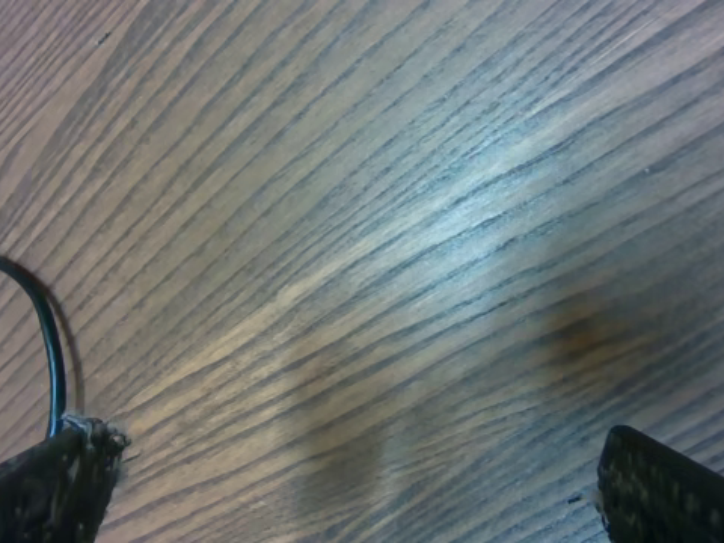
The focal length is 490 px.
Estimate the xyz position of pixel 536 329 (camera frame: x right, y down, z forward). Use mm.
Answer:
(48, 16, 135)

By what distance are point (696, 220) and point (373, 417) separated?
104mm

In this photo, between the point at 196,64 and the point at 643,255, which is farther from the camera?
the point at 196,64

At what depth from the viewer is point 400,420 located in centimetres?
14.9

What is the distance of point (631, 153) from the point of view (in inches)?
4.98

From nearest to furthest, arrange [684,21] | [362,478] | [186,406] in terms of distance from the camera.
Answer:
1. [684,21]
2. [362,478]
3. [186,406]

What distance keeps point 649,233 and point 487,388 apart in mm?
60

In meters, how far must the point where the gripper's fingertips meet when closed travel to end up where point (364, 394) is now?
0.058

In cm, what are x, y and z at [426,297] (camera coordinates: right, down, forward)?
(1.9, 0.8, 14.6)

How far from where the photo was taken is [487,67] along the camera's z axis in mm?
138

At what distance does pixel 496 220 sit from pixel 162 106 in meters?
0.126

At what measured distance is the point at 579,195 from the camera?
13.1 centimetres

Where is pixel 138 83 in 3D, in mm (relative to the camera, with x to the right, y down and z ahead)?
(-83, -70, 181)

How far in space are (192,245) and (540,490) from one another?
136 mm

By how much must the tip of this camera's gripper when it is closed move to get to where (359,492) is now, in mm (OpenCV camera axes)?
(-1, 35, 59)

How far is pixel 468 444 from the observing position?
0.142 metres

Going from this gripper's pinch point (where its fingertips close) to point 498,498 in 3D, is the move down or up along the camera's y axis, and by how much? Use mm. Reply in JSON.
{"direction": "down", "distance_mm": 31}

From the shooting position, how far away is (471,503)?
14.2 cm

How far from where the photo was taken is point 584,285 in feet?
0.429

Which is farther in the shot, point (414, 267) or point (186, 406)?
point (186, 406)

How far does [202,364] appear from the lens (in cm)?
17.3

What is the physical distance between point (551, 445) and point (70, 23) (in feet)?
0.754

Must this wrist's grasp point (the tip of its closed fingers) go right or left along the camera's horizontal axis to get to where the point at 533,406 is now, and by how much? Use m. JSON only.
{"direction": "right", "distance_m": 0.047}

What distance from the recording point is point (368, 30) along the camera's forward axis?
15.0 centimetres

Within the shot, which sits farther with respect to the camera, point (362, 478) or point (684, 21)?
point (362, 478)

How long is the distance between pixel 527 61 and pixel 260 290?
107mm

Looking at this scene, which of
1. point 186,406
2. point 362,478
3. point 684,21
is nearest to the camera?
point 684,21
